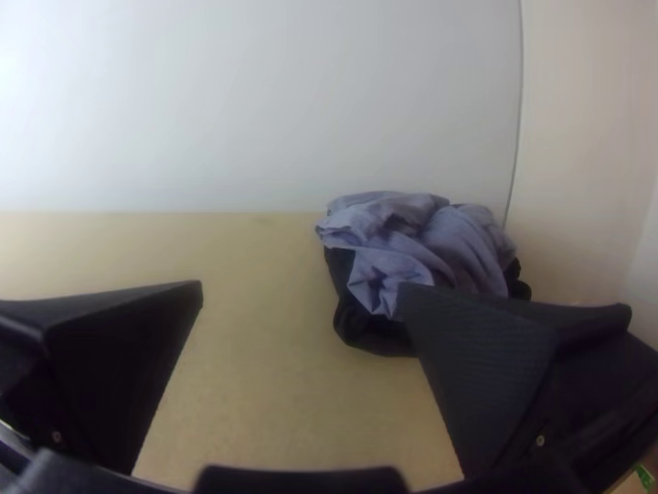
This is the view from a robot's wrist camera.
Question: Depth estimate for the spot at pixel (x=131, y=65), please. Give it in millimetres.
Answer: 489 millimetres

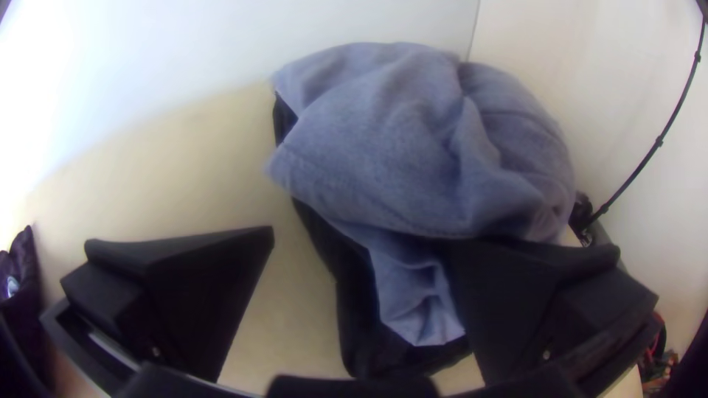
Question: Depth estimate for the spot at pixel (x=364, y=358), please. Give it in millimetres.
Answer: 96 millimetres

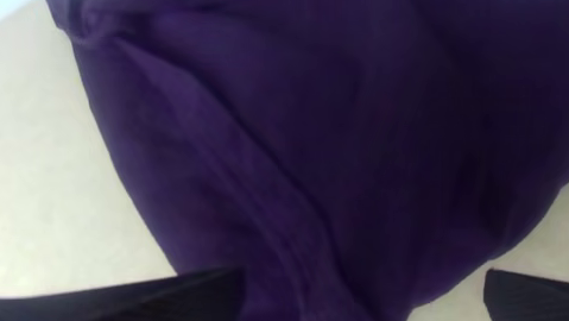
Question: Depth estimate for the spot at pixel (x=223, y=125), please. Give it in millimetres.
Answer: 202 millimetres

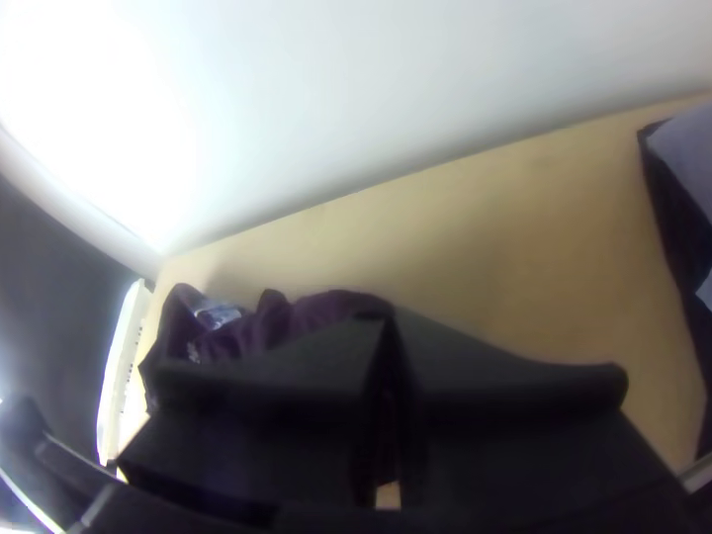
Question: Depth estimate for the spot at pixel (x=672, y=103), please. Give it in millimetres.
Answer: 206 millimetres

